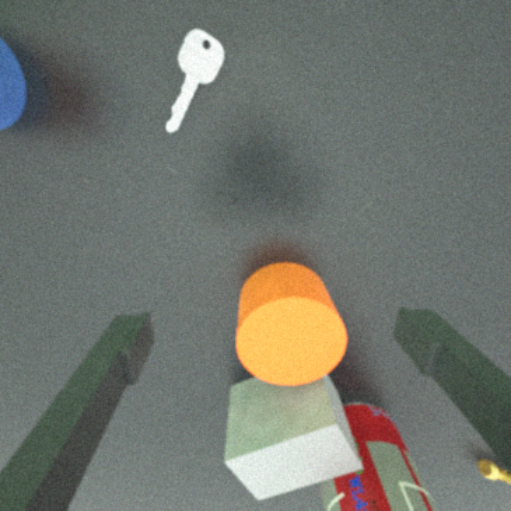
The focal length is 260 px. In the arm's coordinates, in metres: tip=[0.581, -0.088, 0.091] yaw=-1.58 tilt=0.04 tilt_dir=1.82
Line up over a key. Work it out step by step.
Key: at (195, 70)
Going straight down, the gripper lands at: (265, 238)
Offset right in the picture ≈ -0.035 m
Offset up in the picture ≈ 0.084 m
Picture right, in the arm's axes = (cos(yaw), sin(yaw)) = (cos(-1.58), sin(-1.58)) = (-0.009, -1.000)
Picture up, in the arm's axes = (-sin(yaw), cos(yaw)) = (1.000, -0.009)
Move = offset right × picture right + offset up × picture up = -0.035 × (-0.009, -1.000) + 0.084 × (1.000, -0.009) = (0.084, 0.034) m
Target = tip + move = (0.581, -0.088) + (0.084, 0.034) = (0.665, -0.054) m
Length of the move = √(0.084² + 0.034²) = 0.091 m
Lined up to begin with (within 0.02 m)? 0.091 ≥ 0.02, so no
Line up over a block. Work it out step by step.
Block: at (287, 436)
Going straight down, the gripper lands at: (265, 238)
Offset right in the picture ≈ 0.012 m
Offset up in the picture ≈ -0.100 m
Picture right, in the arm's axes = (cos(yaw), sin(yaw)) = (cos(-1.58), sin(-1.58)) = (-0.009, -1.000)
Picture up, in the arm's axes = (-sin(yaw), cos(yaw)) = (1.000, -0.009)
Move = offset right × picture right + offset up × picture up = 0.012 × (-0.009, -1.000) + (-0.100) × (1.000, -0.009) = (-0.100, -0.011) m
Target = tip + move = (0.581, -0.088) + (-0.100, -0.011) = (0.481, -0.099) m
Length of the move = √((-0.100)² + (-0.011)²) = 0.101 m
Lined up to begin with (within 0.02 m)? 0.101 ≥ 0.02, so no
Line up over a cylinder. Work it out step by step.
Cylinder: at (289, 325)
Going straight down, the gripper lands at: (265, 238)
Offset right in the picture ≈ 0.010 m
Offset up in the picture ≈ -0.032 m
Picture right, in the arm's axes = (cos(yaw), sin(yaw)) = (cos(-1.58), sin(-1.58)) = (-0.009, -1.000)
Picture up, in the arm's axes = (-sin(yaw), cos(yaw)) = (1.000, -0.009)
Move = offset right × picture right + offset up × picture up = 0.010 × (-0.009, -1.000) + (-0.032) × (1.000, -0.009) = (-0.032, -0.010) m
Target = tip + move = (0.581, -0.088) + (-0.032, -0.010) = (0.549, -0.098) m
Length of the move = √((-0.032)² + (-0.010)²) = 0.034 m
Lined up to begin with (within 0.02 m)? 0.034 ≥ 0.02, so no
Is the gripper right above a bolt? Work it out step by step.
Bolt: at (494, 472)
Going straight down, the gripper lands at: (265, 238)
Offset right in the picture ≈ 0.192 m
Offset up in the picture ≈ -0.200 m
Picture right, in the arm's axes = (cos(yaw), sin(yaw)) = (cos(-1.58), sin(-1.58)) = (-0.009, -1.000)
Picture up, in the arm's axes = (-sin(yaw), cos(yaw)) = (1.000, -0.009)
Move = offset right × picture right + offset up × picture up = 0.192 × (-0.009, -1.000) + (-0.200) × (1.000, -0.009) = (-0.202, -0.190) m
Target = tip + move = (0.581, -0.088) + (-0.202, -0.190) = (0.379, -0.278) m
Length of the move = √((-0.202)² + (-0.190)²) = 0.277 m
Lined up (within 0.02 m)? 0.277 ≥ 0.02, so no
